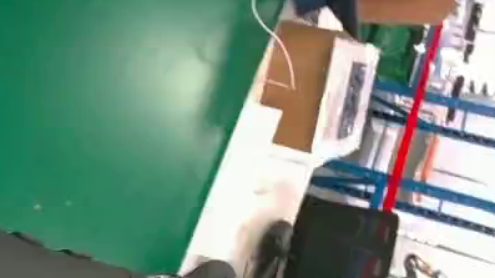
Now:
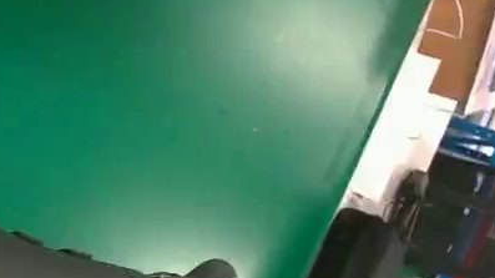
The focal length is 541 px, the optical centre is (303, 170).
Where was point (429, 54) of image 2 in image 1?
[270, 104]
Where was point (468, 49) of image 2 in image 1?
[307, 98]
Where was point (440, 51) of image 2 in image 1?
[280, 102]
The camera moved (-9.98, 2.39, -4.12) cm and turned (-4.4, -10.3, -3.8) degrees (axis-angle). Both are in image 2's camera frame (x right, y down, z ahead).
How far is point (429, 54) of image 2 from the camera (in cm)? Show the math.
In image 1: (270, 104)
Lens distortion: small
Without the rotation = (270, 104) rotated by (4.4, 10.3, 3.8) degrees = (374, 62)
Parallax in x = 374 − 429 = -55 px
Pixels from centre = 374 − 303 = 71 px
Depth = (focal length × move right − pixels from centre × move ahead) / parallax = (541 × (-9.98) − 71 × (-4.12)) / (-55) = (-5399.18 − (-292.52)) / (-55) = -5106.66 / (-55) = 92.8 cm
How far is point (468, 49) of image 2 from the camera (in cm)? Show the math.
In image 1: (307, 98)
Lens distortion: small
Without the rotation = (307, 98) rotated by (4.4, 10.3, 3.8) degrees = (413, 57)
Parallax in x = 413 − 468 = -55 px
Pixels from centre = 413 − 303 = 110 px
Depth = (focal length × move right − pixels from centre × move ahead) / parallax = (541 × (-9.98) − 110 × (-4.12)) / (-55) = (-5399.18 − (-453.2)) / (-55) = -4945.98 / (-55) = 89.9 cm
